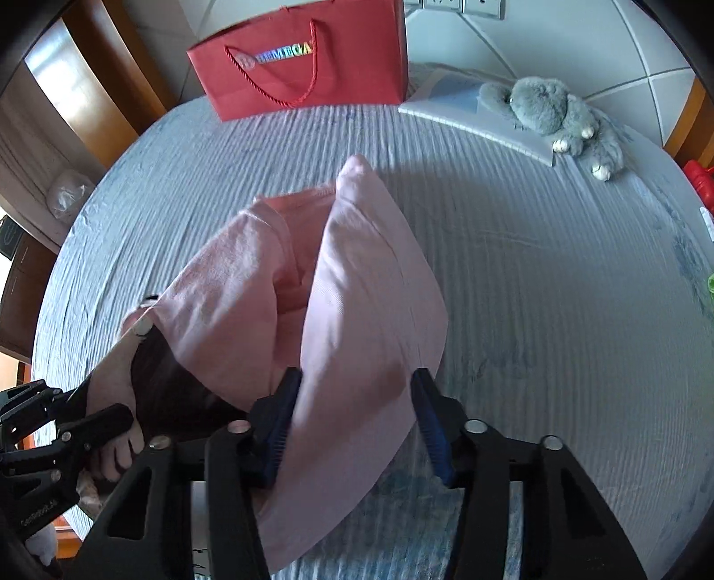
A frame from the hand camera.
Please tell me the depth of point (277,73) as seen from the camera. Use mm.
225 mm

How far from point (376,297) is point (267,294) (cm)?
5.7 cm

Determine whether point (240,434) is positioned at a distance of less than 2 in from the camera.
No

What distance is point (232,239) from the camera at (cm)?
14.1 cm

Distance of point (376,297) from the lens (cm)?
11.6 cm

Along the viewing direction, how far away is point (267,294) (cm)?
13.5 cm

